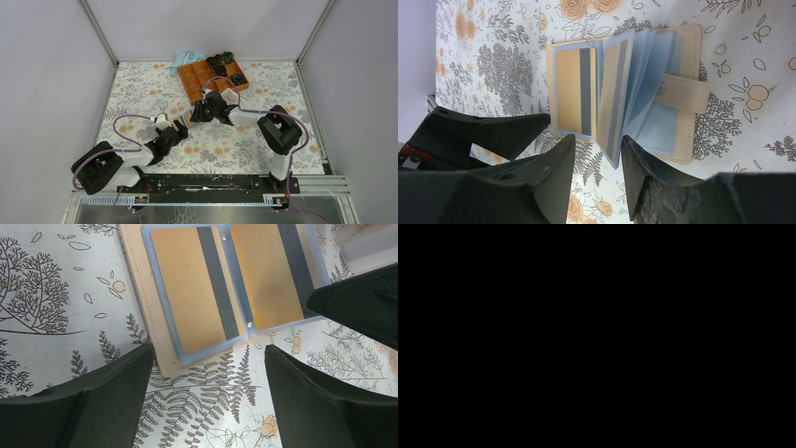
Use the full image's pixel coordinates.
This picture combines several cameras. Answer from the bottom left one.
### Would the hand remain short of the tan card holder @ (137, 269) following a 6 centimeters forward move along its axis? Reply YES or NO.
NO

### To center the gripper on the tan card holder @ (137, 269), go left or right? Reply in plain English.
The tan card holder @ (137, 269) lies to the gripper's left.

